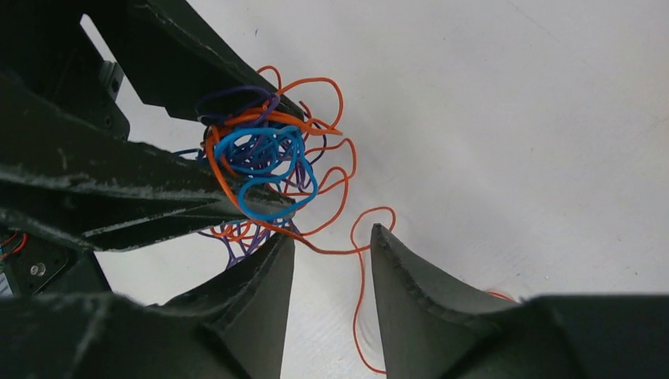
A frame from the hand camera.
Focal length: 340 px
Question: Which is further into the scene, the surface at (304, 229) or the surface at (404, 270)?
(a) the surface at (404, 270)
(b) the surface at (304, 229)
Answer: b

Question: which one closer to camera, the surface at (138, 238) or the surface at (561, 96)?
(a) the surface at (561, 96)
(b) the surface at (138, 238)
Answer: b

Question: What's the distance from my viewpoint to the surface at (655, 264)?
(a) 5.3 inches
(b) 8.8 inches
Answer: b

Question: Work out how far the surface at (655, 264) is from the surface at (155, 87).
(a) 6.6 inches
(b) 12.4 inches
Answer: b

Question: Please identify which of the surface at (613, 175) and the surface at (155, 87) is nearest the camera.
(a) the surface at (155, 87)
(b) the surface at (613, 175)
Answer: a

